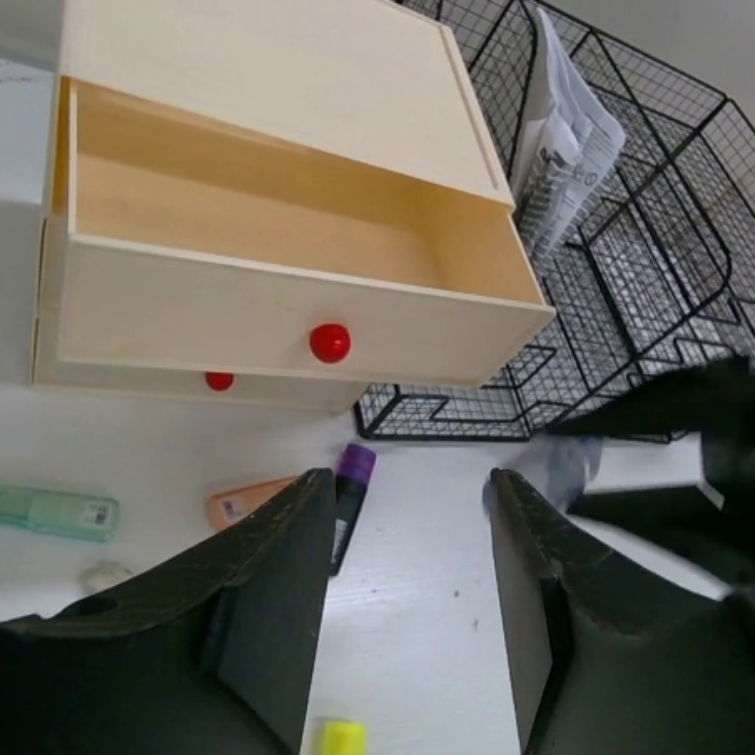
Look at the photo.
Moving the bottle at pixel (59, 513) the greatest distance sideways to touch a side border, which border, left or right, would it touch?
right
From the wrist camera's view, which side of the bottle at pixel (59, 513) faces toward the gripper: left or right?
right
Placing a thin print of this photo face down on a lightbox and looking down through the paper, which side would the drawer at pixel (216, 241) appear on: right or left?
right
